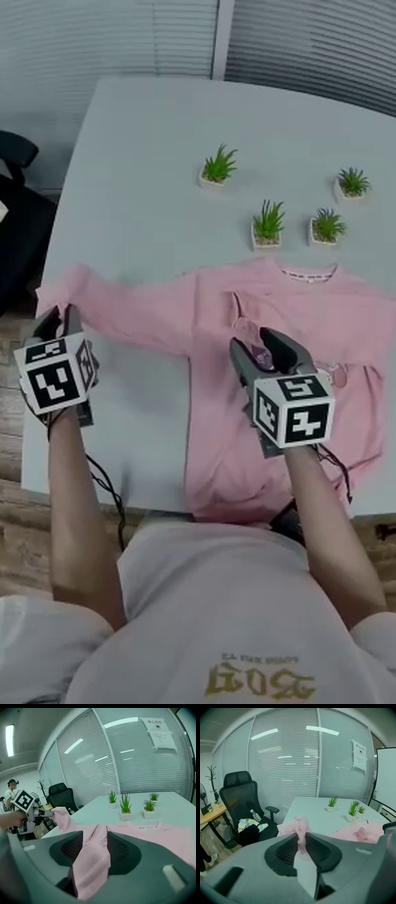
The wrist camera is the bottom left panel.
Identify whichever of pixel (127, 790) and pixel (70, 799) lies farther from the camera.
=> pixel (70, 799)
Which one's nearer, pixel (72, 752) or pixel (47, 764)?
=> pixel (72, 752)
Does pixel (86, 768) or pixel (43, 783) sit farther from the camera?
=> pixel (43, 783)
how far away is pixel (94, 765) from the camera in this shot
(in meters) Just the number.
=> 0.740
